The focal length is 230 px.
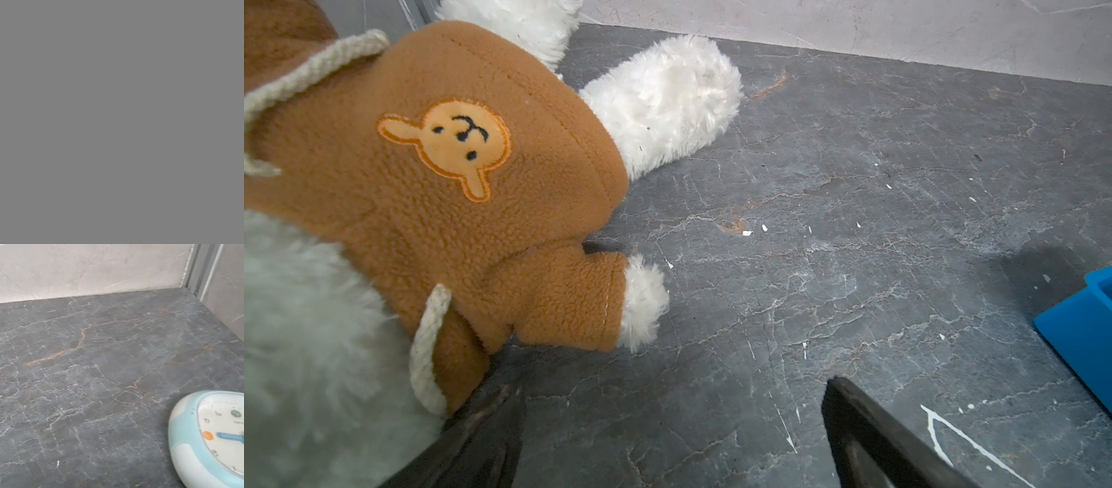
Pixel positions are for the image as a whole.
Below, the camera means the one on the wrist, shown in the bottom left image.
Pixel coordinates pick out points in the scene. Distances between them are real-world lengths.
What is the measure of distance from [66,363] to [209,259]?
33.3 centimetres

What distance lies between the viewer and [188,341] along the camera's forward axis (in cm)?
34.5

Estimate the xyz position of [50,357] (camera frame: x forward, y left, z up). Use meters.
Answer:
(0.286, 0.093, 0.010)

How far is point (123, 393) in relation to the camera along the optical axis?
259 millimetres

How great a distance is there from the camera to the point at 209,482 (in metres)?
0.172

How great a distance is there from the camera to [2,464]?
176 millimetres

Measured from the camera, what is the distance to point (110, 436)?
0.216 meters

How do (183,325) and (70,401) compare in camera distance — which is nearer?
(70,401)

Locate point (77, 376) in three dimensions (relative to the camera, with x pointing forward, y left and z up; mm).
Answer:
(268, 54, -12)

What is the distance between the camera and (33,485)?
0.170 m

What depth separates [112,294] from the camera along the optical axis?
42.9cm

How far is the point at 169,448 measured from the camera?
0.217 metres

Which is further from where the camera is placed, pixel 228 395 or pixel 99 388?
pixel 99 388

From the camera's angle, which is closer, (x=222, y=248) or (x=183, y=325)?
(x=183, y=325)

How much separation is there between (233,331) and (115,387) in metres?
0.271

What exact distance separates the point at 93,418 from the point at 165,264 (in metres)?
0.348

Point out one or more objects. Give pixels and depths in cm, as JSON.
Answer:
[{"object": "desk", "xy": [0, 393], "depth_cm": 23.2}]

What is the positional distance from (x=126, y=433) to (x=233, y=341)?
0.212 metres
